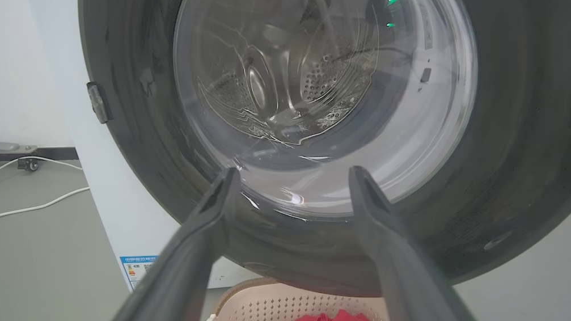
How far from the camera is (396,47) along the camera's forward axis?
1.276ft

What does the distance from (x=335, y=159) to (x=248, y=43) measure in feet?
0.732

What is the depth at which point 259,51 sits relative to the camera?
387 mm

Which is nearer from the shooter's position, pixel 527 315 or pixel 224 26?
pixel 224 26

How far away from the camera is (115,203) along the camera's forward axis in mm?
442

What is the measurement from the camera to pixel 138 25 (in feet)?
0.978

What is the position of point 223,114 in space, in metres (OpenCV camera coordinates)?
(-0.093, -0.069, 0.418)

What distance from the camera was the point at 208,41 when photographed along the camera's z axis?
14.10 inches

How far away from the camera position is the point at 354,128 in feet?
1.498

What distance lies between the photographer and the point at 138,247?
496 mm

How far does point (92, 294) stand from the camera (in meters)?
0.597

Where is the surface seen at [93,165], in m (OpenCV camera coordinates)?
(-0.275, 0.007, 0.403)

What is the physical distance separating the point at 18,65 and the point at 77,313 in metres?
0.762

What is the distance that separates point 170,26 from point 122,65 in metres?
0.069

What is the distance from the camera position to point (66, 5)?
29.6cm

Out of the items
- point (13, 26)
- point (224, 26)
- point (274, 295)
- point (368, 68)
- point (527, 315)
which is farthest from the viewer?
point (13, 26)

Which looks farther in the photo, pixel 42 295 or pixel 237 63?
pixel 42 295

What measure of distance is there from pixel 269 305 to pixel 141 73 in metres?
0.421

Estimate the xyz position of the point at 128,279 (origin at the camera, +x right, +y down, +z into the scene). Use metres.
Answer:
(-0.303, 0.231, 0.540)

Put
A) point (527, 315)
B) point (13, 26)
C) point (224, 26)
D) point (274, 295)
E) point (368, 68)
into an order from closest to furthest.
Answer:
point (224, 26)
point (368, 68)
point (274, 295)
point (527, 315)
point (13, 26)

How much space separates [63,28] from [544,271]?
3.635 feet

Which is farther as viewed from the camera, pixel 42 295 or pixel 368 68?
pixel 42 295

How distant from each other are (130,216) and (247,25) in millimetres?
349
